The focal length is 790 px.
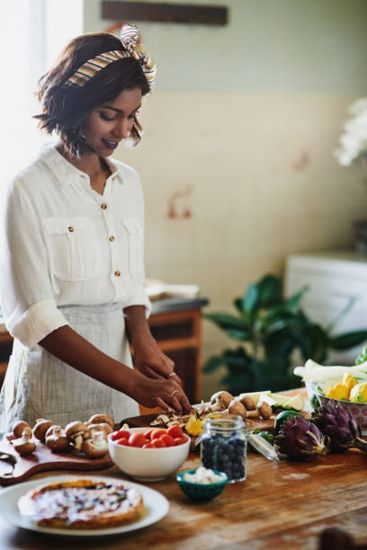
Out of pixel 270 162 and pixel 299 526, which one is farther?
pixel 270 162

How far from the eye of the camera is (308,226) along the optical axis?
4586 mm

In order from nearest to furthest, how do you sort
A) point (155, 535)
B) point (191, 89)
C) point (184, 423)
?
point (155, 535)
point (184, 423)
point (191, 89)

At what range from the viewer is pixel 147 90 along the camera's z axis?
2127 millimetres

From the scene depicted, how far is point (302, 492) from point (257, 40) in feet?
10.3

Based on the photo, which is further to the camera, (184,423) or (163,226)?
(163,226)

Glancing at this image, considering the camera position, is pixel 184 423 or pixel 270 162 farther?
pixel 270 162

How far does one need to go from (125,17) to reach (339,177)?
1702 millimetres

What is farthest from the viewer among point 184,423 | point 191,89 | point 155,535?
point 191,89

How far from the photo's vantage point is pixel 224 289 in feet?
14.0

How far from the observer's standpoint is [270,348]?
13.1ft

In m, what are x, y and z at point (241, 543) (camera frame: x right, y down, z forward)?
(0.09, 0.43, 1.26)

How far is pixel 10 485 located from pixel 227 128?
2.94 metres

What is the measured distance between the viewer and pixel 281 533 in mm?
1301

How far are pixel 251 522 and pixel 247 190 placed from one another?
121 inches

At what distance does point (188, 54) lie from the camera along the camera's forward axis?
3904 mm

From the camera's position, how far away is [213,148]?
4102 millimetres

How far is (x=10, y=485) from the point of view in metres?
1.48

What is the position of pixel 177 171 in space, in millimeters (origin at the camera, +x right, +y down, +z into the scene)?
(-29, -523, 3975)

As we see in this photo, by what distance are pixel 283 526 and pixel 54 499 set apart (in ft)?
1.27

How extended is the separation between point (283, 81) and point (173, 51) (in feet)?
2.47

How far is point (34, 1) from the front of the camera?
363 centimetres

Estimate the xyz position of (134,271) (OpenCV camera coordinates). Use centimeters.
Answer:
(-14, -1, 225)
